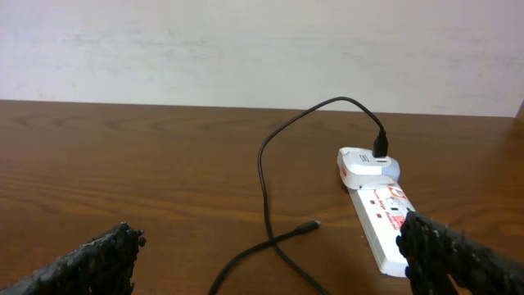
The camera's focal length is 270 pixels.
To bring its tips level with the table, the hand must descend 163 millimetres.
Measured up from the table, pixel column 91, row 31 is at 155 millimetres.
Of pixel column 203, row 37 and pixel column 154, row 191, pixel column 154, row 191 is lower.
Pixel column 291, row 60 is 107 millimetres above the table.
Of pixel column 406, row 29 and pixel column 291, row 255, pixel column 406, row 29 is higher.
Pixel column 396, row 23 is 183 millimetres above the table.
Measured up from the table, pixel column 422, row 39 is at 154 millimetres.
